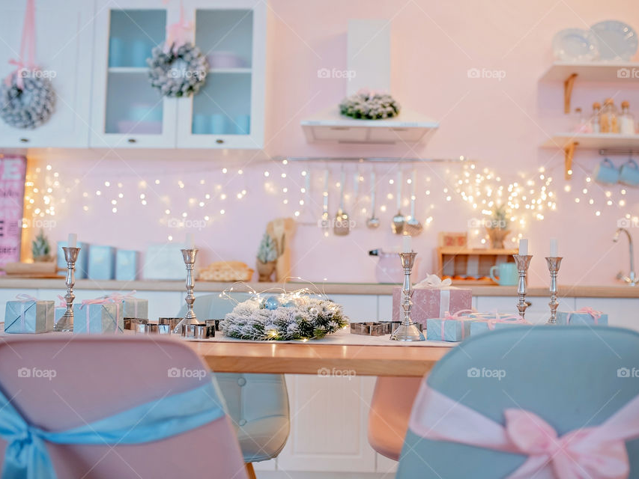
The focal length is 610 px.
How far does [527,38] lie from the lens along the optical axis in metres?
2.96

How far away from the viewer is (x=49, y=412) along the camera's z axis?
29.6 inches

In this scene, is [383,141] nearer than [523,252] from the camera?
No

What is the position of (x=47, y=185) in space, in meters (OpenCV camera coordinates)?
(-1.33, -0.26, 2.99)

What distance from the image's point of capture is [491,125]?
2.94 m

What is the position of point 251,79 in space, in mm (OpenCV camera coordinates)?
(-301, -707, 2689)

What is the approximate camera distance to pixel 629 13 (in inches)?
116

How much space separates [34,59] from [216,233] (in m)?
1.11

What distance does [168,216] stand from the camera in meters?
2.96

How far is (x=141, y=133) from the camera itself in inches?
106

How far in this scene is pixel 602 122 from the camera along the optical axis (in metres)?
2.81

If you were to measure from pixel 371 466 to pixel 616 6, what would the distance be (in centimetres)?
245

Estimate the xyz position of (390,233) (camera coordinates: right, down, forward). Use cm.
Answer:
(34, -3, 293)

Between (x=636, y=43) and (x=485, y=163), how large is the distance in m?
0.86

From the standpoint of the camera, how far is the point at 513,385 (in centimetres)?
71

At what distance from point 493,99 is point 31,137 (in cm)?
214

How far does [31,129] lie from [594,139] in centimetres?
251

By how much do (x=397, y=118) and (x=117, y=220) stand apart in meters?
1.43

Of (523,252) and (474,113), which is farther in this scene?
(474,113)

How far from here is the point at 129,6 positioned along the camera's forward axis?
9.03ft
